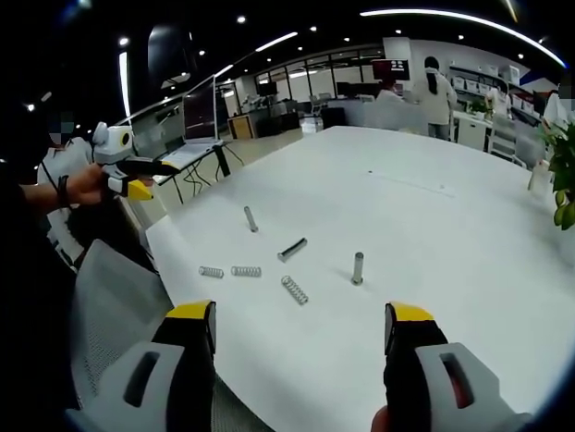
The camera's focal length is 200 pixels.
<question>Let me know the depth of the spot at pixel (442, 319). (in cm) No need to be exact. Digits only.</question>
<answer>17</answer>
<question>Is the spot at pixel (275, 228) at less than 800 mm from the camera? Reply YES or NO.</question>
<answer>YES</answer>
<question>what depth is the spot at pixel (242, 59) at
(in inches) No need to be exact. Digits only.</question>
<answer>162</answer>
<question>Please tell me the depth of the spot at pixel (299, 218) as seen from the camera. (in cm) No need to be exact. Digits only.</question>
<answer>42</answer>
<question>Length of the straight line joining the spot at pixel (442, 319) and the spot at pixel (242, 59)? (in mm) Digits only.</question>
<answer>6202</answer>
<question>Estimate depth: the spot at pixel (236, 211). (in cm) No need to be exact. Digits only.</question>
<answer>50</answer>
